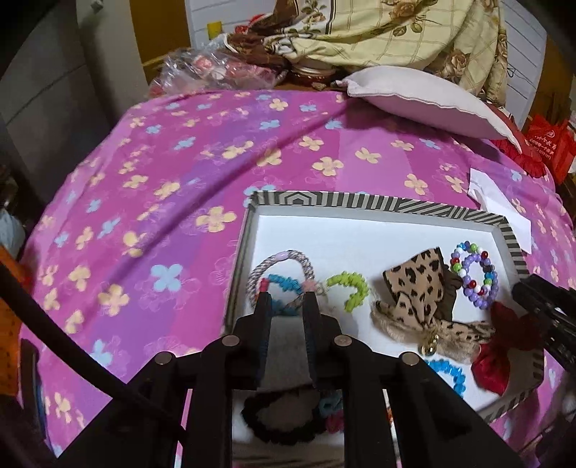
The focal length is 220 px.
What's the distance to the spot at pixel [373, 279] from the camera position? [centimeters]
Close to 19.0 centimeters.
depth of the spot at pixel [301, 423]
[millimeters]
Depth: 120 millimeters.
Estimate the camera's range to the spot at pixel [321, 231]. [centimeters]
The depth is 21.9 centimeters.
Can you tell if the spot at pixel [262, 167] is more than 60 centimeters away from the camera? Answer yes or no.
no
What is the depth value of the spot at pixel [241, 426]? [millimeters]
Its depth is about 119 millimeters.
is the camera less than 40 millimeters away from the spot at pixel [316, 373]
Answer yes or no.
no
